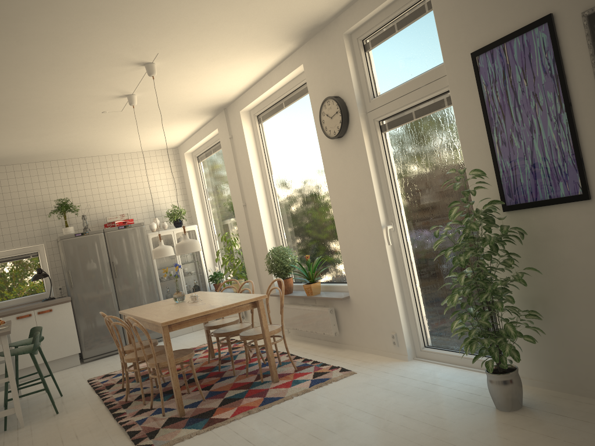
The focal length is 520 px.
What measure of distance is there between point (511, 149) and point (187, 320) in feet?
8.73

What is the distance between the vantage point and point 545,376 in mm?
3120

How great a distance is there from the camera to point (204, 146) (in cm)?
776

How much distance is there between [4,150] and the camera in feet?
20.9

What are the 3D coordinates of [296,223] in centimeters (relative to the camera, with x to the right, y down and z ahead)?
(-1, 5, 581)

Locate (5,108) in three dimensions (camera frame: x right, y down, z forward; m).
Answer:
(-2.76, -1.04, 4.87)

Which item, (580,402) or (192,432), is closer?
(580,402)

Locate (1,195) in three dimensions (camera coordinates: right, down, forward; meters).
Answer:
(-4.11, -0.33, 7.15)

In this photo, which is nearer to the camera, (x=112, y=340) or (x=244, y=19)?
(x=244, y=19)

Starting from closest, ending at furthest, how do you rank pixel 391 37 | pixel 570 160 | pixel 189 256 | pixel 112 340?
pixel 570 160
pixel 391 37
pixel 112 340
pixel 189 256

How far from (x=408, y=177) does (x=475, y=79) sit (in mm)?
1026

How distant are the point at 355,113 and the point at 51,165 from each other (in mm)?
5173

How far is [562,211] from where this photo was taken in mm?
2849

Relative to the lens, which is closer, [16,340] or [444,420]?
[444,420]

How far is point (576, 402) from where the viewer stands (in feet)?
9.40

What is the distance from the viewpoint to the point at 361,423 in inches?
125

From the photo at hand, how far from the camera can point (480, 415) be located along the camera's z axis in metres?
2.95

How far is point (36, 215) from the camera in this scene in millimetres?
7331

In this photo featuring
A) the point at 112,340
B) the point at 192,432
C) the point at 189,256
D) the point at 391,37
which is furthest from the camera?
the point at 189,256

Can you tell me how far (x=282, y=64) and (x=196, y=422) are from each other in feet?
11.1

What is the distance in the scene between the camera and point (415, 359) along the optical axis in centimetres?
423

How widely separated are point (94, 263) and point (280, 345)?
3.09 m

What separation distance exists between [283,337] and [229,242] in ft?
10.7
